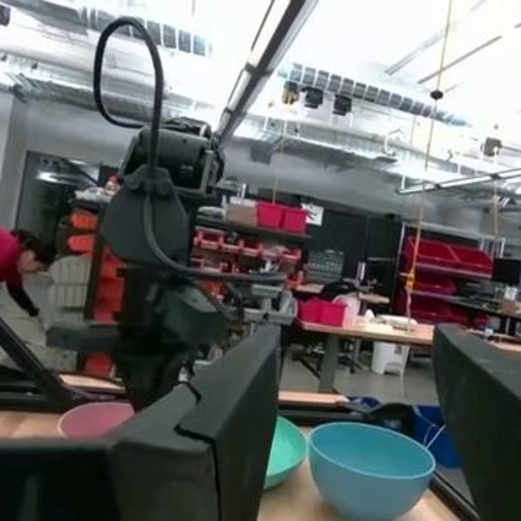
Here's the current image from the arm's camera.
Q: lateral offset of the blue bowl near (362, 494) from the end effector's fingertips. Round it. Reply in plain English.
To be in line with the blue bowl near (362, 494), the fingertips should slide 5 cm to the right.

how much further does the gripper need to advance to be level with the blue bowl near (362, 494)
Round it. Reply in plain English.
In the gripper's forward direction, the gap from the tips to the blue bowl near (362, 494) measures 28 cm.

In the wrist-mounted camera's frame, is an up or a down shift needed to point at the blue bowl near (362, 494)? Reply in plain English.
Aiming the end effector at the blue bowl near (362, 494) requires, in the camera image, a move down.

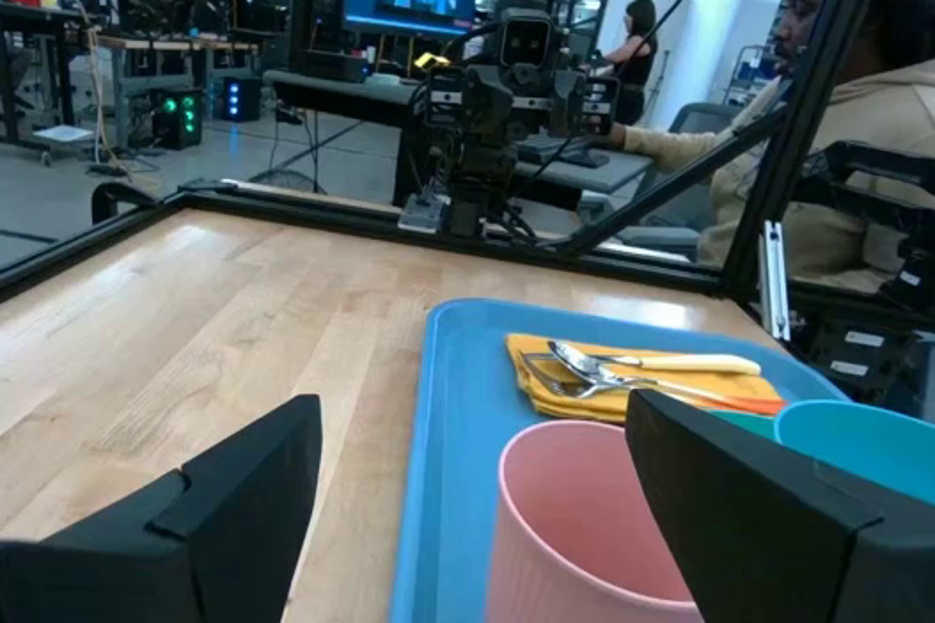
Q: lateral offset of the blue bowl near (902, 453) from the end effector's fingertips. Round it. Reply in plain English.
To be in line with the blue bowl near (902, 453), the fingertips should slide 25 cm to the right.

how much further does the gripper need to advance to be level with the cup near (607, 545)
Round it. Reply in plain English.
In the gripper's forward direction, the gap from the tips to the cup near (607, 545) measures 8 cm.

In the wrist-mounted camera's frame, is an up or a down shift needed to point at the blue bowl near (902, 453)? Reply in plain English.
Aiming the end effector at the blue bowl near (902, 453) requires, in the camera image, a move down.

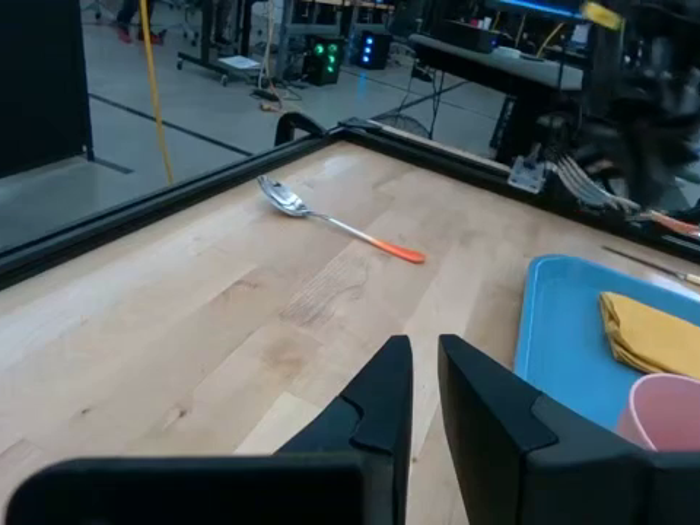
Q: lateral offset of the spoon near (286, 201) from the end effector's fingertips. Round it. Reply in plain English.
To be in line with the spoon near (286, 201), the fingertips should slide 11 cm to the left.

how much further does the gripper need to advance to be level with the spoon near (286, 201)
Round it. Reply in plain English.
In the gripper's forward direction, the gap from the tips to the spoon near (286, 201) measures 41 cm.

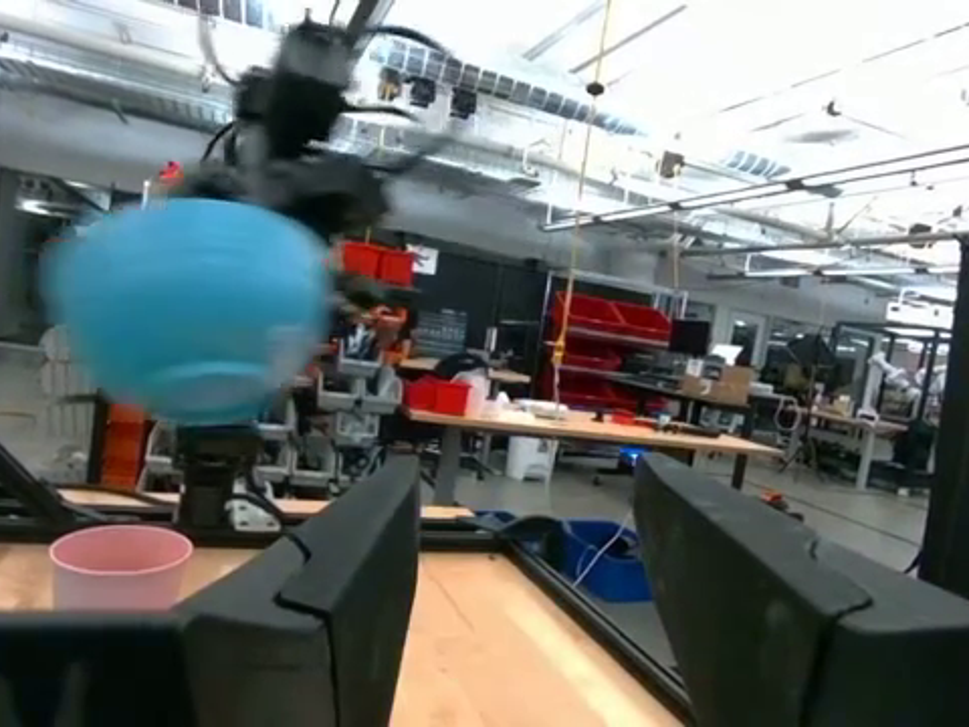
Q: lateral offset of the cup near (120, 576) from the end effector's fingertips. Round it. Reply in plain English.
To be in line with the cup near (120, 576), the fingertips should slide 21 cm to the left.

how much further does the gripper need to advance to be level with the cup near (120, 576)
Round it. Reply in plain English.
In the gripper's forward direction, the gap from the tips to the cup near (120, 576) measures 21 cm.

